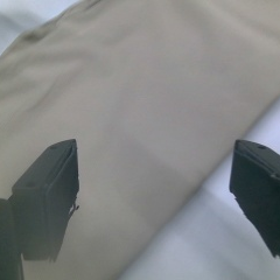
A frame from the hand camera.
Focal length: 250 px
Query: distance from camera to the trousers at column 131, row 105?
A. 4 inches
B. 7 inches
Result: B
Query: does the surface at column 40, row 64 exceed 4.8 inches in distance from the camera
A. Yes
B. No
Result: A
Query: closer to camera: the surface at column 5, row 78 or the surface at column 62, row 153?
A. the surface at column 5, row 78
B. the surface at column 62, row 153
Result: B
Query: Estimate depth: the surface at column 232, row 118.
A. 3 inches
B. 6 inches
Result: B
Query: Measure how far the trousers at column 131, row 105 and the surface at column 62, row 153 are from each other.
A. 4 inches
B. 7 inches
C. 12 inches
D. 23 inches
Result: A
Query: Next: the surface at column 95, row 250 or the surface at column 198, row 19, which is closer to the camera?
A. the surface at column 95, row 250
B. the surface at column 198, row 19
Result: A
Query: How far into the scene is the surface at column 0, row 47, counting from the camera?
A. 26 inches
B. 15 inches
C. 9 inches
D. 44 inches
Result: C
